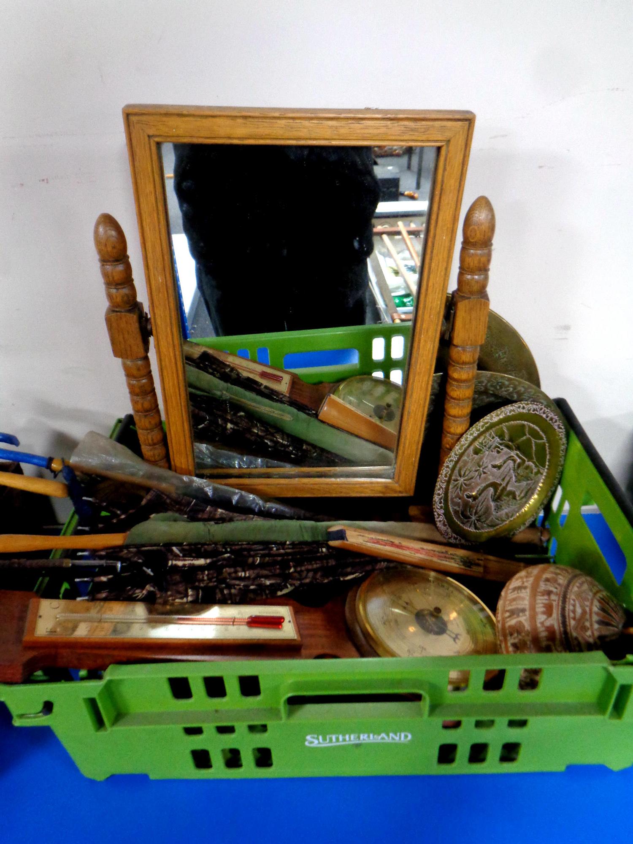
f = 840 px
Input: what length is the embossed brass plate near (500, 474)
Output: 168 millimeters end to end.
Input: The mirror glass near (295, 298) less wide than 400 millimeters? (yes/no)
Output: yes
Input: What's the distance from my viewpoint to the embossed brass plate near (500, 474)?
Output: It's roughly 858 millimeters from the lens.
Input: How far off is the embossed brass plate near (500, 474) from the mirror glass near (295, 298)?
Output: About 278 millimeters apart.
